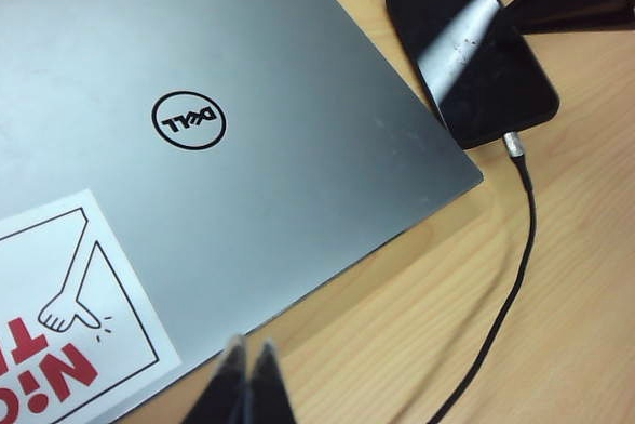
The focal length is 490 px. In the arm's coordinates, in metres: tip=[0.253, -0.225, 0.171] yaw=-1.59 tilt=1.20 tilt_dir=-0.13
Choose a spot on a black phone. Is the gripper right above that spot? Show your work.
Black phone: at (473, 50)
Where the gripper would land: below the image
Gap right in the image ≈ 0.176 m
Gap up in the image ≈ 0.280 m
Image right, in the arm's axes = (cos(yaw), sin(yaw)) = (cos(-1.59), sin(-1.59)) = (-0.019, -1.000)
Image up, in the arm's axes = (-sin(yaw), cos(yaw)) = (1.000, -0.019)
Move = gap right × image right + gap up × image up = 0.176 × (-0.019, -1.000) + 0.280 × (1.000, -0.019) = (0.277, -0.181) m
New position = tip + move = (0.253, -0.225) + (0.277, -0.181) = (0.530, -0.406) m
Distance to move = √(0.277² + (-0.181)²) = 0.331 m
Lined up (within 0.02 m)? 0.331 ≥ 0.02, so no
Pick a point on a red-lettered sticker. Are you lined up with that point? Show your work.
Red-lettered sticker: at (18, 336)
Where the gripper would land: below the image
Gap right in the image ≈ -0.069 m
Gap up in the image ≈ 0.036 m
Image right, in the arm's axes = (cos(yaw), sin(yaw)) = (cos(-1.59), sin(-1.59)) = (-0.019, -1.000)
Image up, in the arm's axes = (-sin(yaw), cos(yaw)) = (1.000, -0.019)
Move = gap right × image right + gap up × image up = -0.069 × (-0.019, -1.000) + 0.036 × (1.000, -0.019) = (0.037, 0.068) m
New position = tip + move = (0.253, -0.225) + (0.037, 0.068) = (0.290, -0.157) m
Distance to move = √(0.037² + 0.068²) = 0.077 m
Lined up (within 0.02 m)? 0.077 ≥ 0.02, so no
